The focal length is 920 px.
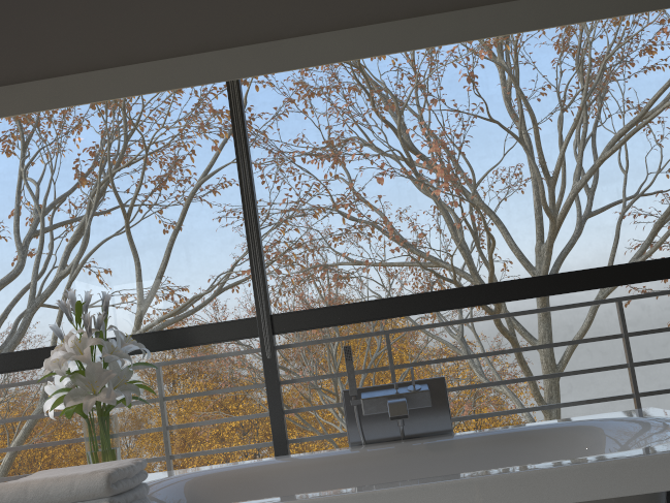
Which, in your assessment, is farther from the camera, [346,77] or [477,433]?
[346,77]

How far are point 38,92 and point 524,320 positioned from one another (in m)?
3.14

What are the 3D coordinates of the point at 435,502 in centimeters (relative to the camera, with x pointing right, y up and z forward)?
(23, -58, 212)

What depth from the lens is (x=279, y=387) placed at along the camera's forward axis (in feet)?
13.3

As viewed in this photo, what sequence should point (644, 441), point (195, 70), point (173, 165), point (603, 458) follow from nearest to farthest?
point (603, 458), point (644, 441), point (195, 70), point (173, 165)

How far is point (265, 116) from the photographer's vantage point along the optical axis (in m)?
6.42

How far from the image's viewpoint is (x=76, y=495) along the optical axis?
7.05 ft

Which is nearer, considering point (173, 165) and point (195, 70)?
point (195, 70)

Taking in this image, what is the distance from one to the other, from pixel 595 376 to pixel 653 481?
12.0 feet

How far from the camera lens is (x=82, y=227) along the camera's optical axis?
1729cm

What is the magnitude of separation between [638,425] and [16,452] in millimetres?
14916

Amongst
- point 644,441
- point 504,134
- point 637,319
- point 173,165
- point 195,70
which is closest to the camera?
point 644,441

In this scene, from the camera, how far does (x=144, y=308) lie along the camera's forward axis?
1644 cm

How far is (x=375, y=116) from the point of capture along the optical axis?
618 cm

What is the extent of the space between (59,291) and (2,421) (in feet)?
8.55

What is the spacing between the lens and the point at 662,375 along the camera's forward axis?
5.65 metres

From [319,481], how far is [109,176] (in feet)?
44.2

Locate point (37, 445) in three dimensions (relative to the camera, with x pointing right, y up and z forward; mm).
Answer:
(-2627, -1715, 8001)

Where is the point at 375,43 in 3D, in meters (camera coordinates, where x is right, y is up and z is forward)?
(0.18, 0.95, 4.20)

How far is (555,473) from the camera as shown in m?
2.11

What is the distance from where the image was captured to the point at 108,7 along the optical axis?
14.2ft

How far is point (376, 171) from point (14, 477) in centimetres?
434

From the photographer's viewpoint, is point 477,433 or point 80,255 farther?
point 80,255
